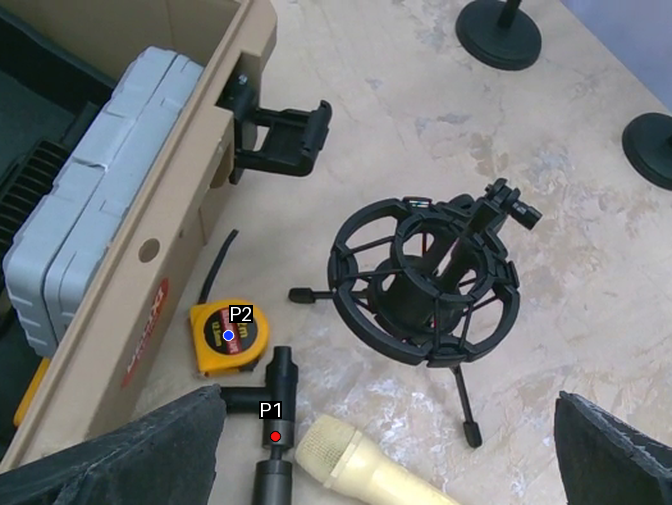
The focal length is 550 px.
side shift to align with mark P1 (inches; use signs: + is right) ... -3.8
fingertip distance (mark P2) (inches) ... 12.1
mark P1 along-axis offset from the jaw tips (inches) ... 4.6
